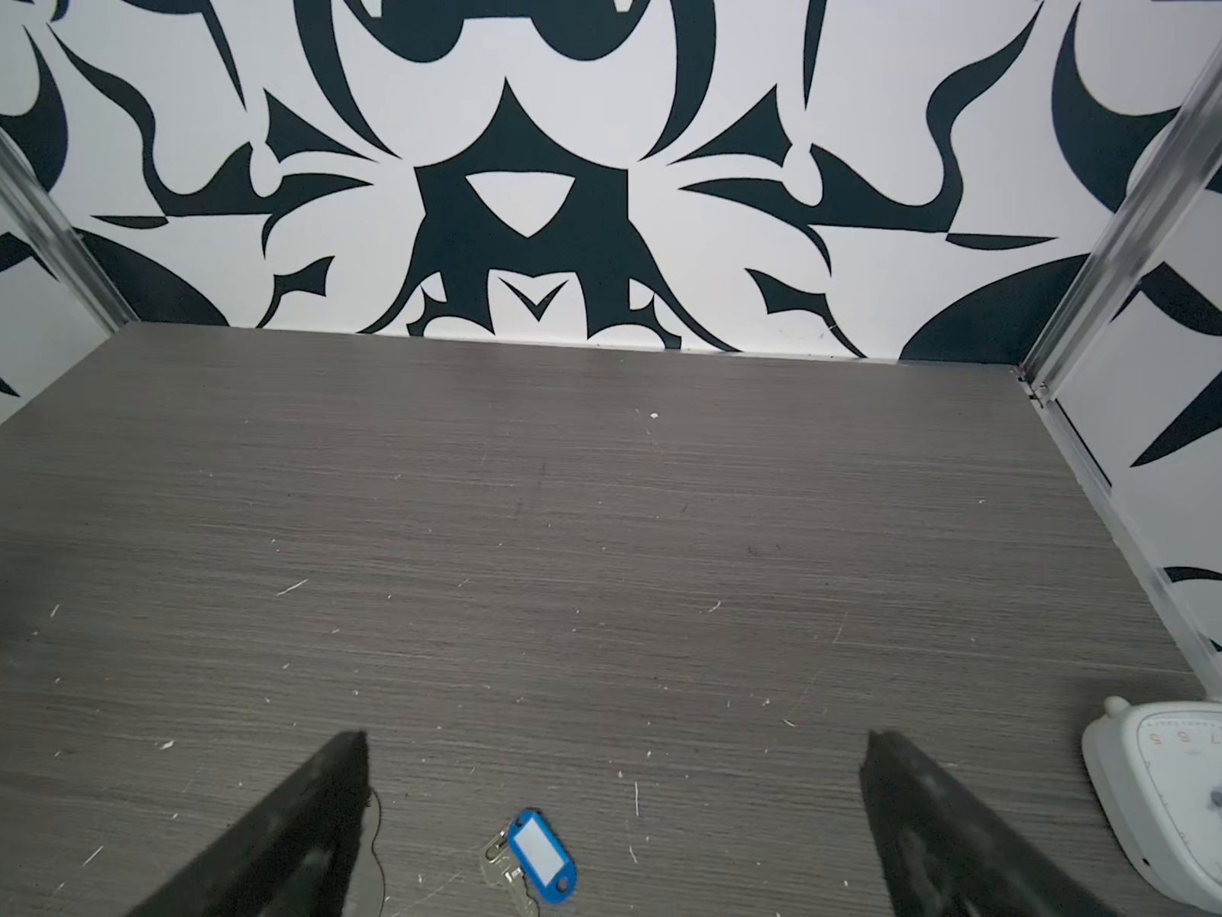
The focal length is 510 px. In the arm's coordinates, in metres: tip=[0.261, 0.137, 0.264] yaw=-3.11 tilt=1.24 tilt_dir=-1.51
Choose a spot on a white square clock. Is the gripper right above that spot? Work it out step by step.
White square clock: pixel (1220, 807)
Where the gripper would land: (651, 913)
Error right in the image: about 0.307 m
Error up in the image: about 0.037 m
Image right, in the arm's axes = (cos(yaw), sin(yaw)) = (cos(-3.11), sin(-3.11)) = (-1.000, -0.032)
Image up, in the arm's axes = (-sin(yaw), cos(yaw)) = (0.032, -1.000)
Move = error right * image right + error up * image up = 0.307 * (-1.000, -0.032) + 0.037 * (0.032, -1.000) = (-0.306, -0.047) m
Target = tip + move = (0.261, 0.137) + (-0.306, -0.047) = (-0.045, 0.090) m
Length of the move = sqrt((-0.306)^2 + (-0.047)^2) = 0.310 m
Lined up (within 0.02 m)? 0.310 >= 0.02, so no
